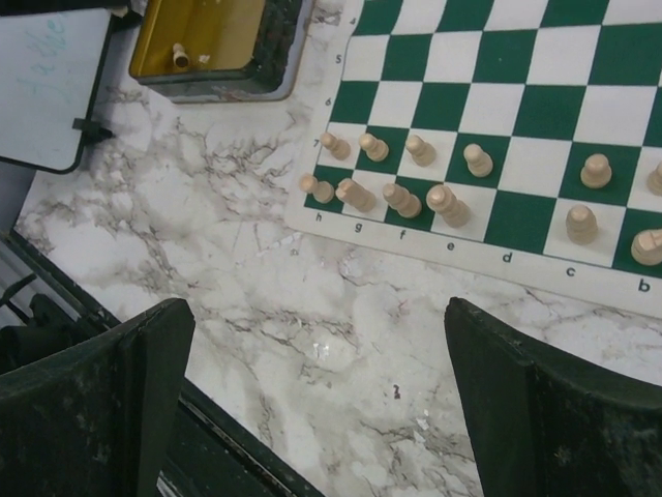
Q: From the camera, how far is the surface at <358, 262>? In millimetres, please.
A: 339
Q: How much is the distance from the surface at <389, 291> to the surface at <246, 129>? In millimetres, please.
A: 213
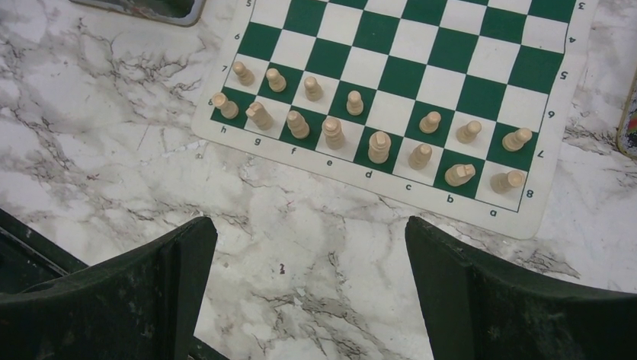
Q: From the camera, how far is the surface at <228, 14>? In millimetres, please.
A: 347
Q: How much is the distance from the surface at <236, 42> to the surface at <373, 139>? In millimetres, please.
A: 187
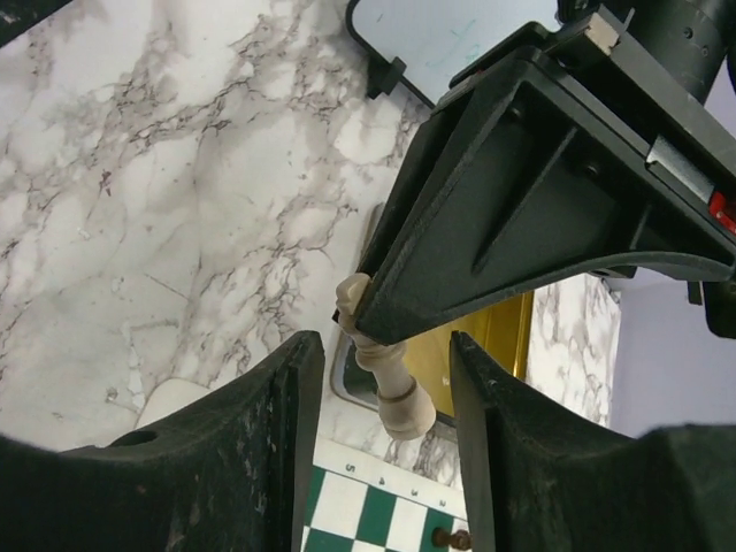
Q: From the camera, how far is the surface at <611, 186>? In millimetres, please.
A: 145
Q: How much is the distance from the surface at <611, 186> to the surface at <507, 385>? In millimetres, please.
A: 83
